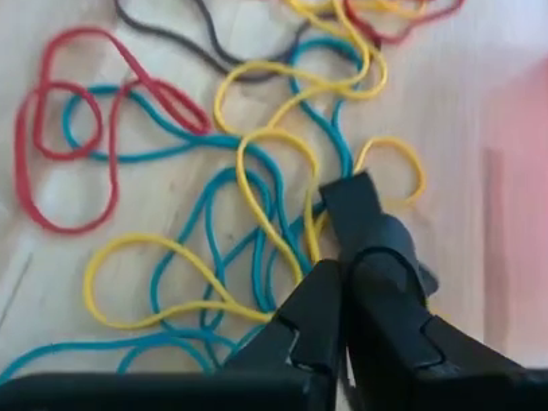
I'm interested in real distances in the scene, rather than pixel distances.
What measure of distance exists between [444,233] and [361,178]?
0.053m

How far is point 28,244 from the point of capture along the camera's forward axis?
0.497ft

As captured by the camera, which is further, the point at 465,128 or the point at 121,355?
the point at 465,128

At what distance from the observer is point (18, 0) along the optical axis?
0.185m

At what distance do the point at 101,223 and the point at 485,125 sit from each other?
18.3 cm

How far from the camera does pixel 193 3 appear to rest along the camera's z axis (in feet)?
0.667

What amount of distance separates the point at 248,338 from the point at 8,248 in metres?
0.084

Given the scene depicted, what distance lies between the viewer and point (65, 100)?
0.566 feet

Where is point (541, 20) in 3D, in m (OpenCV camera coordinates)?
(0.165, -0.114, 0.257)

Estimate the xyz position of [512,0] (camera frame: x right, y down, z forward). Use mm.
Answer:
(146, -126, 258)

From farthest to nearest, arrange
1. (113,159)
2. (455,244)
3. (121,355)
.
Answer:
(455,244) > (113,159) > (121,355)

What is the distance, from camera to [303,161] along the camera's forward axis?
0.185 meters

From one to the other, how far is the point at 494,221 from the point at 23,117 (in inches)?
7.81

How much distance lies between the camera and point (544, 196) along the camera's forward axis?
207 mm

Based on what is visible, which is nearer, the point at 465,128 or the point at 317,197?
the point at 317,197

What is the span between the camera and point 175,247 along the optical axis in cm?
15.7

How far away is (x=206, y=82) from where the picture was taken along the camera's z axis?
0.189 metres

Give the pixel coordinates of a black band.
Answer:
[354, 201]
